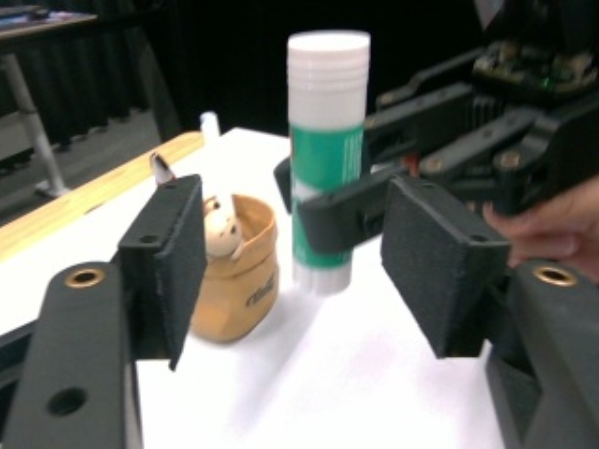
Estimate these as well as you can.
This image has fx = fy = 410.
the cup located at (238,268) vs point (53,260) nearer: the cup located at (238,268)
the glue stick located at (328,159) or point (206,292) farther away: point (206,292)
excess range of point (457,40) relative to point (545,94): 65.6 cm
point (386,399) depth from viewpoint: 25.1 cm
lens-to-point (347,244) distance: 14.4 cm
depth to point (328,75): 12.8 cm
